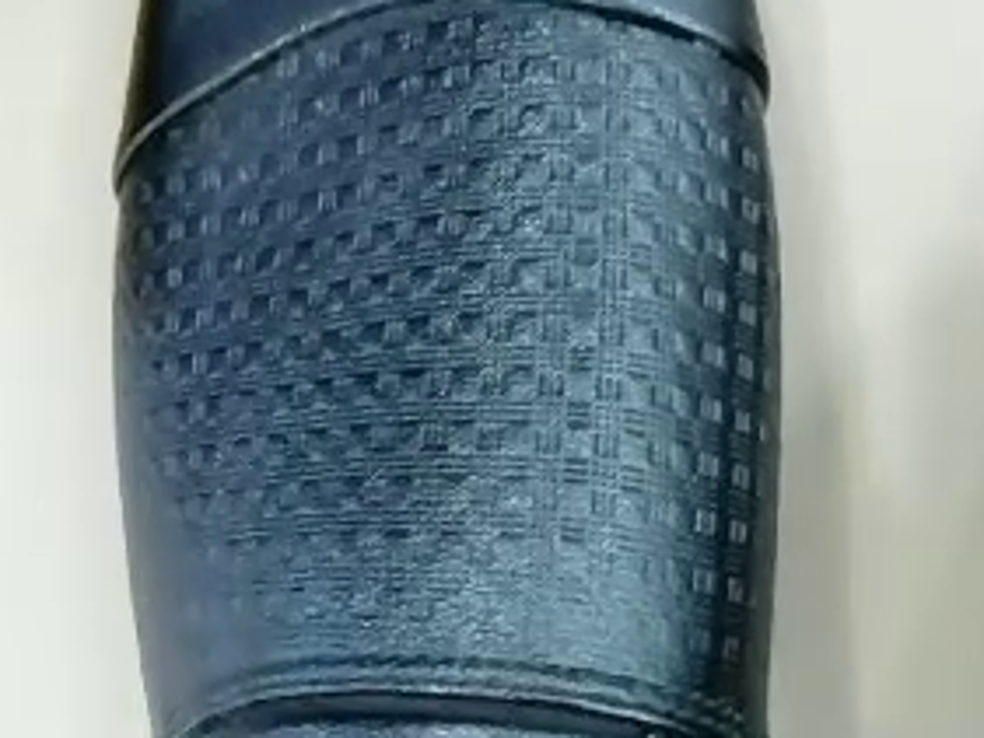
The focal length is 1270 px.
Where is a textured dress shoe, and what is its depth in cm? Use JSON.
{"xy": [449, 445], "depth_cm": 12.0}
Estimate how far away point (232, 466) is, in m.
0.12
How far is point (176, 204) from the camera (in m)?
0.13
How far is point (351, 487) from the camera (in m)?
0.12
